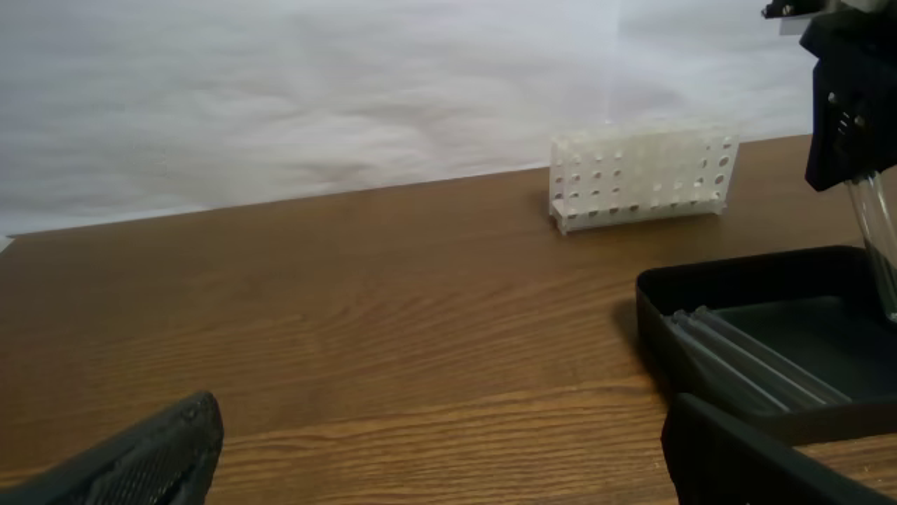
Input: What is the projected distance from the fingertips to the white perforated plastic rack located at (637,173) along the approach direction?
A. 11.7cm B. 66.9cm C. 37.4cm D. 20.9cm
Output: C.
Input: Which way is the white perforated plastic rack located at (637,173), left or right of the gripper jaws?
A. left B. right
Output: B.
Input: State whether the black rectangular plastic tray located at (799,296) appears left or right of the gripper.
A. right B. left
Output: A.
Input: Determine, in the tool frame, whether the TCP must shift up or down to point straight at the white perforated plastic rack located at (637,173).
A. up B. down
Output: B.
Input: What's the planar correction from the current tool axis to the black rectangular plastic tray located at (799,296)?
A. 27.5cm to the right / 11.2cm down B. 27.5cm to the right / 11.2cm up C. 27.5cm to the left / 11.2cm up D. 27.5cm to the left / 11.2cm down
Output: A.
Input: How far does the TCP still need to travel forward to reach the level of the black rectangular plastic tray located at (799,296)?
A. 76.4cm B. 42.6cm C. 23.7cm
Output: C.
